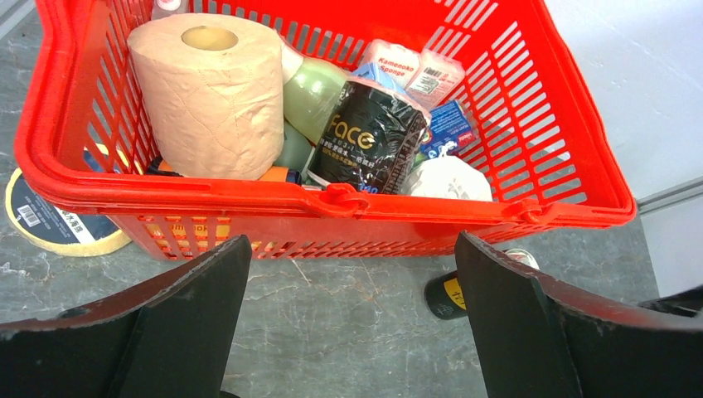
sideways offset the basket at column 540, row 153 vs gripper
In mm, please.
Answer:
Right by 217 millimeters.
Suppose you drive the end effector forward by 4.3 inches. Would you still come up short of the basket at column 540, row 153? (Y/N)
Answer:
Y.
